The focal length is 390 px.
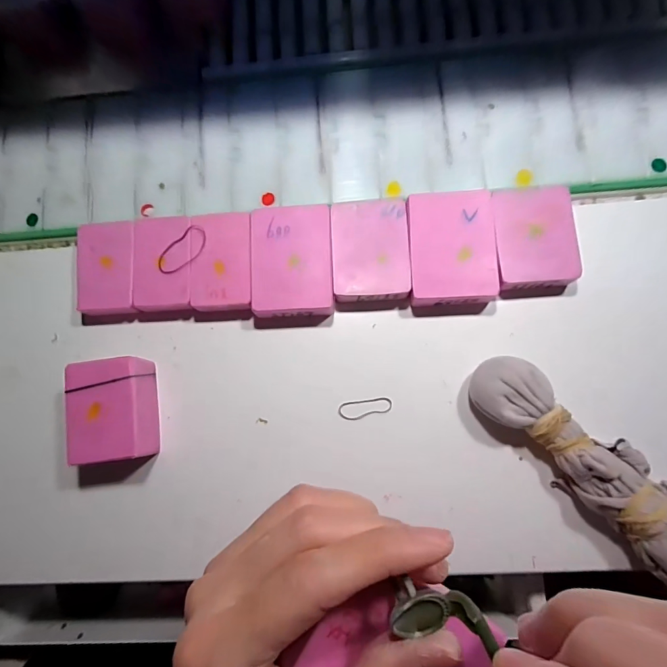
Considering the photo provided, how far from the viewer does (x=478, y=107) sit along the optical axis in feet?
1.034

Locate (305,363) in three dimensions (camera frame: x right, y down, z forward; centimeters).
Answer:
(-2.1, 2.3, 28.8)

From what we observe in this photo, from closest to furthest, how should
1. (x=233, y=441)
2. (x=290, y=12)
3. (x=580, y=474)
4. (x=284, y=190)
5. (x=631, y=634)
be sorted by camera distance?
(x=631, y=634), (x=580, y=474), (x=233, y=441), (x=284, y=190), (x=290, y=12)

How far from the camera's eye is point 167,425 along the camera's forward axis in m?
0.286

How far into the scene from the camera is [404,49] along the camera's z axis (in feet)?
1.112

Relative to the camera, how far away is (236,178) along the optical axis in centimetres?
31.3

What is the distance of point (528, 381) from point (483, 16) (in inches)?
11.95

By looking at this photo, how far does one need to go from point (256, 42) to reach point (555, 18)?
0.243m

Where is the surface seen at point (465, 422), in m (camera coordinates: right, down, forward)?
(0.093, 0.064, 0.276)

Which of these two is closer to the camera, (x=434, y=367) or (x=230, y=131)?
(x=434, y=367)

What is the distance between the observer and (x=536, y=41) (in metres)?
0.331

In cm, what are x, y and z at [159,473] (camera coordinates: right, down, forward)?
(-12.7, 10.3, 27.9)

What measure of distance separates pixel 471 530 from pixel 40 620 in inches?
15.17

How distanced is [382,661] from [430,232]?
24.8 centimetres

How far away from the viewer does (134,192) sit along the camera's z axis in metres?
0.315

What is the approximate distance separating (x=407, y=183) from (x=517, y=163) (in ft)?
0.272

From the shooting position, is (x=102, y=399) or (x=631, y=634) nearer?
(x=631, y=634)

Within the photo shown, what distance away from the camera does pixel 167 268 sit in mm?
289

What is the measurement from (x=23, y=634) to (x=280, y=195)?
1.418ft

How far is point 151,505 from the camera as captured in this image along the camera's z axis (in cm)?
27.3

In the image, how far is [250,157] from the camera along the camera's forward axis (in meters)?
0.317

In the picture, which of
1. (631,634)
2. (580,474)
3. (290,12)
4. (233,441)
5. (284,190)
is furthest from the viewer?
(290,12)

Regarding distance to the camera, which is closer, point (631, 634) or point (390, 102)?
point (631, 634)
